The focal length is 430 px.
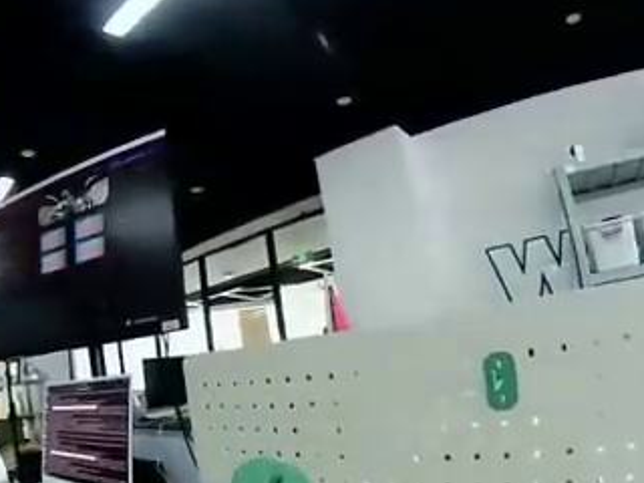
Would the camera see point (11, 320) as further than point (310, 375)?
Yes

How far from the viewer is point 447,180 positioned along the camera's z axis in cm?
289.4

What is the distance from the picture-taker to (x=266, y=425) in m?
0.41

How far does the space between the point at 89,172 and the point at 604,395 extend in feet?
2.69

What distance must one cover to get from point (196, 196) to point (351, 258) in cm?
165.7

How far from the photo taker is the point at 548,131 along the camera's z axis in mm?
2505

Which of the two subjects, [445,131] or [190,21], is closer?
[190,21]

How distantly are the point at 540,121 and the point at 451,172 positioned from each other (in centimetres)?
75.0

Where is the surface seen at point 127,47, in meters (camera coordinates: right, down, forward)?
(-1.025, -1.150, 2.060)

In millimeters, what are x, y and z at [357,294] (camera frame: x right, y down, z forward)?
(245, 362, 2922)

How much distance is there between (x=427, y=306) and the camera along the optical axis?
8.635 feet

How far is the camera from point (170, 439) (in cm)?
216.7

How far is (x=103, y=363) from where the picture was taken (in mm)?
775

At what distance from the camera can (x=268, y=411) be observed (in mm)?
406

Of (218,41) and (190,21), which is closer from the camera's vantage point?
(190,21)

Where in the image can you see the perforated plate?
(634,467)

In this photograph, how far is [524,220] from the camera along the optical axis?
2.54 meters

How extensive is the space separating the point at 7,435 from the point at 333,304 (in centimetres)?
353.7
